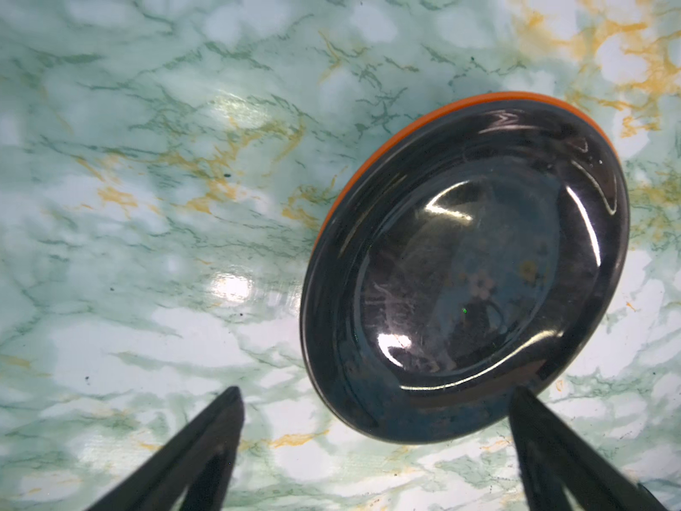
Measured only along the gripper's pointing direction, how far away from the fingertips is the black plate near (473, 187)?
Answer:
0.052 m
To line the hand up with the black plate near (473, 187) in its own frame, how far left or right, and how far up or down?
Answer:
right 0.043 m / up 0.053 m
